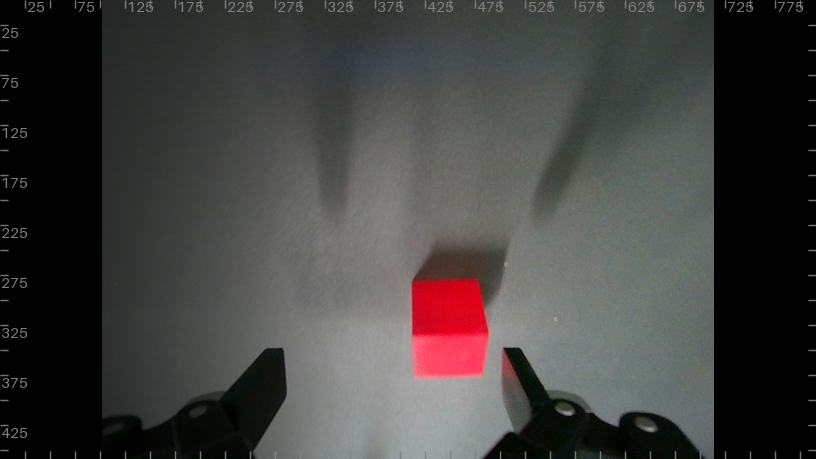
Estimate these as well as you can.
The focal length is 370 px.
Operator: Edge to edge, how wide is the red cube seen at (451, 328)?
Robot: 3.4 cm
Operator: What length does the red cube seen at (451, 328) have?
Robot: 4.9 cm
